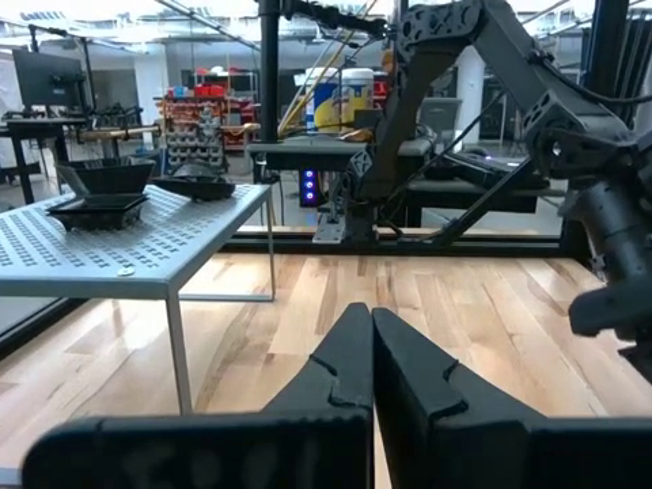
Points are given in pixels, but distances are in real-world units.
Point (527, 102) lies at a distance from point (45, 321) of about 597 millimeters.
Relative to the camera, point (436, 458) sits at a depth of 60 millimeters.
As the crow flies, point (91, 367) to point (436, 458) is 497 millimeters.
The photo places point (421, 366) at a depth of 74 millimeters.
